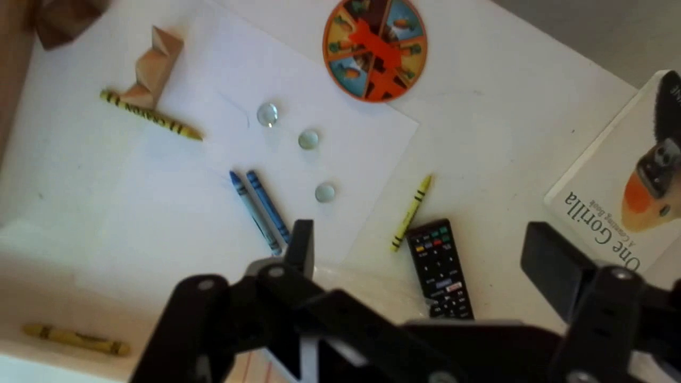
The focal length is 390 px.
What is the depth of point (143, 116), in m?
0.329
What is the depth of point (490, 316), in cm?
44.8
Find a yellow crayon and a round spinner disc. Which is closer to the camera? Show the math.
Yellow crayon: at (413, 213), depth: about 39.3 cm
Round spinner disc: at (375, 50), depth: about 35.0 cm
Compare the depths: 35.0 < 39.3
Answer: round spinner disc
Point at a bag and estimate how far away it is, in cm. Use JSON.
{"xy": [372, 292], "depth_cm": 41.2}
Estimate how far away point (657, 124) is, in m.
0.411
